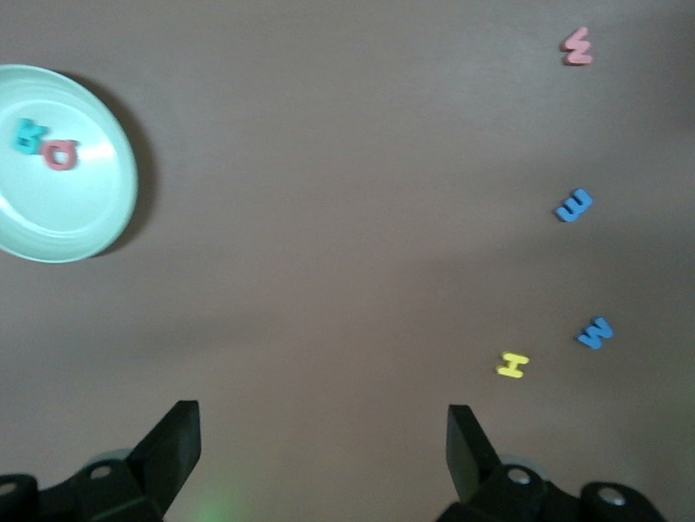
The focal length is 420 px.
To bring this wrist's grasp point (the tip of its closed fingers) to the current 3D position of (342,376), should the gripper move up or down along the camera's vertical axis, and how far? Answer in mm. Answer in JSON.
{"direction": "down", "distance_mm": 79}

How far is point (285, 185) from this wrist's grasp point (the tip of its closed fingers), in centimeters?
34.5

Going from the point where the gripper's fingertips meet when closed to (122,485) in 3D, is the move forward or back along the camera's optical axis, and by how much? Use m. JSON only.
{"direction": "back", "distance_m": 0.065}

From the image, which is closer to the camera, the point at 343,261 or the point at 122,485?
the point at 122,485

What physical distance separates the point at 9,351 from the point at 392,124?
0.532 meters

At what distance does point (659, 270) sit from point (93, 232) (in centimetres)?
66.7

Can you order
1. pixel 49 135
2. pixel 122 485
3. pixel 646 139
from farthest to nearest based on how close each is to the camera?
pixel 646 139, pixel 49 135, pixel 122 485

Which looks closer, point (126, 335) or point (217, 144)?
point (217, 144)

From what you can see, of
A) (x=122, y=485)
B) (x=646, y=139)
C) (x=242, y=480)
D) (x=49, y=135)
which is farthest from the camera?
(x=242, y=480)

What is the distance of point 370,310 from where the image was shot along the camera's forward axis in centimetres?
51.3

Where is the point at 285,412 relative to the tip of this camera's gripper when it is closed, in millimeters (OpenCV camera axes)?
(-75, 129, 383)

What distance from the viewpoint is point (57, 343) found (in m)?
0.509

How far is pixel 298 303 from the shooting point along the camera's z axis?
0.507 metres

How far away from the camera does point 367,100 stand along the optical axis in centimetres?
44.8

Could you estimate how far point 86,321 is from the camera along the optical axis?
503 mm

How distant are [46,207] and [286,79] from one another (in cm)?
29.8

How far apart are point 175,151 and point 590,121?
0.457 meters

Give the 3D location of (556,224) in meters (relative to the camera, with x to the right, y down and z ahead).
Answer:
(0.242, -0.048, 0.493)

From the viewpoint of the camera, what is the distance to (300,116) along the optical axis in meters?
0.449

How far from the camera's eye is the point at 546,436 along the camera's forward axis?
0.573 m

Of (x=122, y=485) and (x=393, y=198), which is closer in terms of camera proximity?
(x=122, y=485)

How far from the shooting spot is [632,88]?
17.89 inches

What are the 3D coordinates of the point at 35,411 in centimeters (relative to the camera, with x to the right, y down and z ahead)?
(-40.4, 18.6, 53.4)

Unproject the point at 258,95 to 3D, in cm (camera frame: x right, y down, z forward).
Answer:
(-9.7, -17.9, 44.2)

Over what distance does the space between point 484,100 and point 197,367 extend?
46.0 cm

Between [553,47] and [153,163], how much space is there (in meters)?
0.445

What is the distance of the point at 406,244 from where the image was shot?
1.616ft
